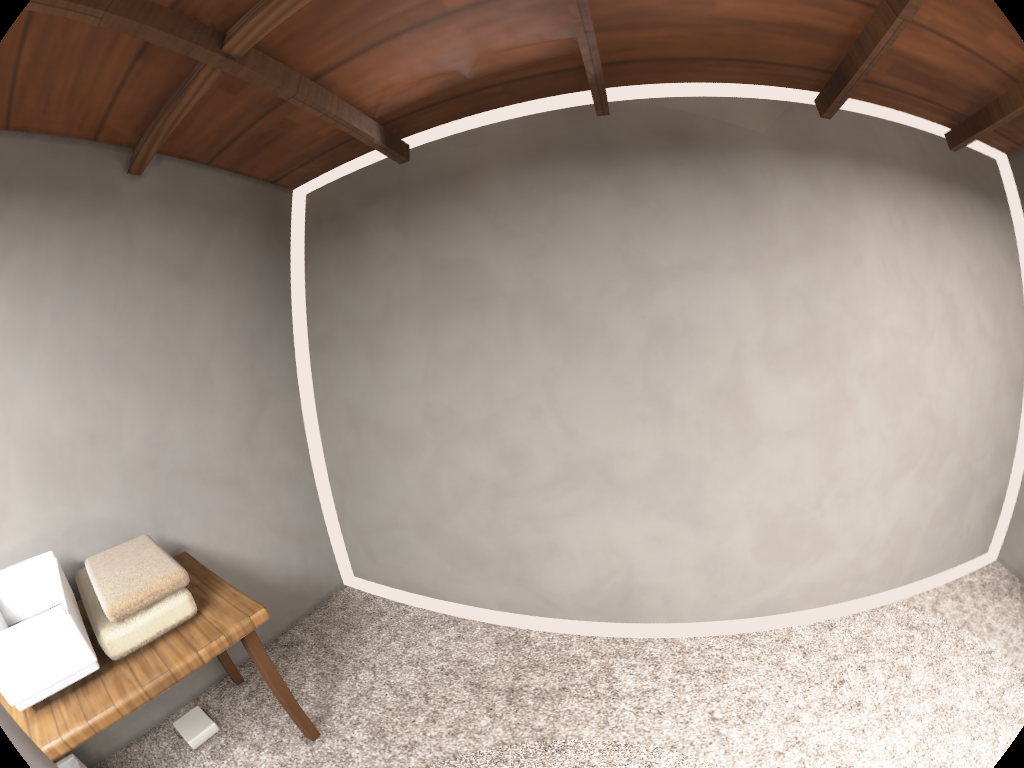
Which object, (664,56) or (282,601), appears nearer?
(664,56)

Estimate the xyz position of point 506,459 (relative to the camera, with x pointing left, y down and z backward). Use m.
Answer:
(0.027, 0.367, -1.779)

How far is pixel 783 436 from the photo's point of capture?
4.430 feet

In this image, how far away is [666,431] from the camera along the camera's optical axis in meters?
1.525

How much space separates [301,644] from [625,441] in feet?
6.960

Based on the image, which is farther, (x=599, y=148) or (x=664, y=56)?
(x=599, y=148)

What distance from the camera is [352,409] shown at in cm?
204.9

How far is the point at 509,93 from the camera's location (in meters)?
1.310

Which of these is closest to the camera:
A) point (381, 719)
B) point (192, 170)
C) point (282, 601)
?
point (381, 719)

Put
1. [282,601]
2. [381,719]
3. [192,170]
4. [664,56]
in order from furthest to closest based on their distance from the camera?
[282,601] > [192,170] > [381,719] > [664,56]

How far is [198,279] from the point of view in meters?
1.335

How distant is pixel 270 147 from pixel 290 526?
6.971ft

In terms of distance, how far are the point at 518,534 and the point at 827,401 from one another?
1.662 meters

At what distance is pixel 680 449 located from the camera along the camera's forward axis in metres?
1.514

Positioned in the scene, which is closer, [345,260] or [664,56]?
[664,56]

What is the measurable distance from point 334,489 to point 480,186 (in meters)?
2.036

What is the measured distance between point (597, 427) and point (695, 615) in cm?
122.6

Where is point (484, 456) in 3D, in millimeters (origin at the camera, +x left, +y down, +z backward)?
(136, 359, -1814)

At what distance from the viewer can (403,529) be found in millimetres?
2057

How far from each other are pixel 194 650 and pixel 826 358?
8.536 ft

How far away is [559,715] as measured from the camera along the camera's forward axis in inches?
44.82

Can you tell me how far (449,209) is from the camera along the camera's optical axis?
169.8cm

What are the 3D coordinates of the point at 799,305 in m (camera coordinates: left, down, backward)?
(-1.256, -0.343, -1.257)
